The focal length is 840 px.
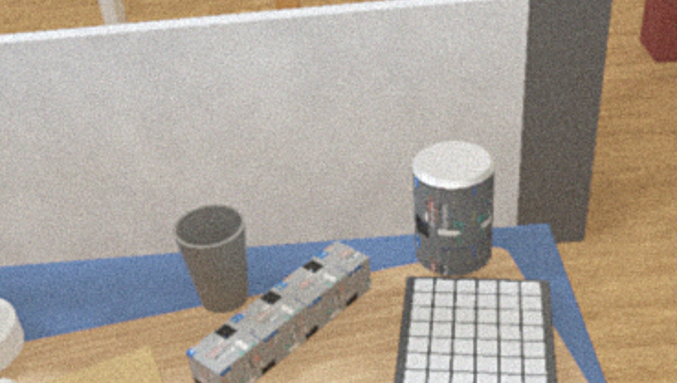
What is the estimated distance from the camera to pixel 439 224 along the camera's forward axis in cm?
76.3

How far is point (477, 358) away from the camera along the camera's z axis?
68.8 centimetres

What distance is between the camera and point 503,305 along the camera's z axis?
737 millimetres

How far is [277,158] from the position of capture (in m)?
1.040

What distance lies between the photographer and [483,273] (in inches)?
31.47

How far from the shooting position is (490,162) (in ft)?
2.484

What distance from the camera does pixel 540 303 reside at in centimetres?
73.5
